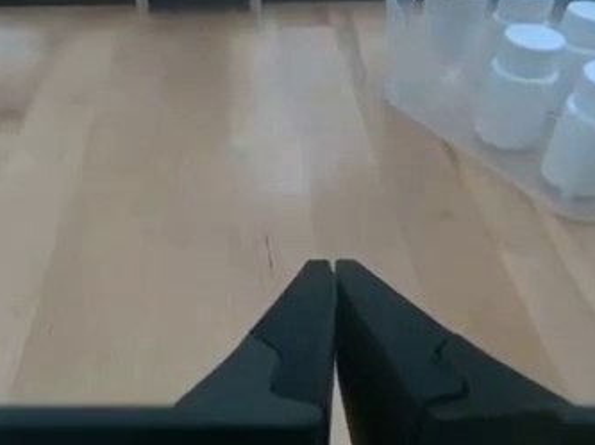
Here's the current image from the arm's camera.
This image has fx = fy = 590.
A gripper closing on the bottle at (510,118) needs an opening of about 3.7 centimetres.
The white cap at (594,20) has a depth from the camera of 36.7 centimetres.
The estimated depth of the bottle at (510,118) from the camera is 36.3 centimetres.
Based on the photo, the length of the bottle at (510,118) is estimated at 7.5 centimetres.
